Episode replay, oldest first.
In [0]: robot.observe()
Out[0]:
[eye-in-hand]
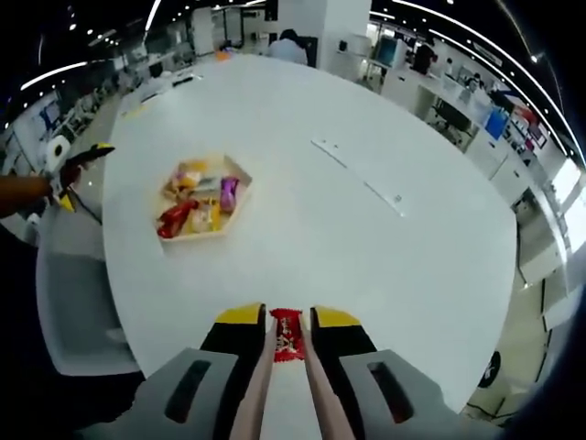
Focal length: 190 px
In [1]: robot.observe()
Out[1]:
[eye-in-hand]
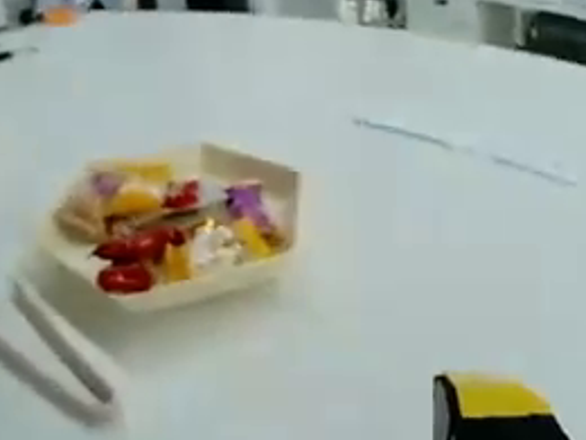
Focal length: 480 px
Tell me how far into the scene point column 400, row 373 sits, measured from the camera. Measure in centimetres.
26.4 cm
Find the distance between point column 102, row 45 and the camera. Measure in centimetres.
108.7 cm
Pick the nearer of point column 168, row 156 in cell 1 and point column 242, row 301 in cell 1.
point column 242, row 301 in cell 1
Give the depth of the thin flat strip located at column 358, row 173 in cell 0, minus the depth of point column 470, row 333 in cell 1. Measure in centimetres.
12.8 cm
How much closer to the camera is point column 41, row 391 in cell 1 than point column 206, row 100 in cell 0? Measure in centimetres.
39.5 cm
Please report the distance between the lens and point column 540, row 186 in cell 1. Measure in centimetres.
44.7 cm
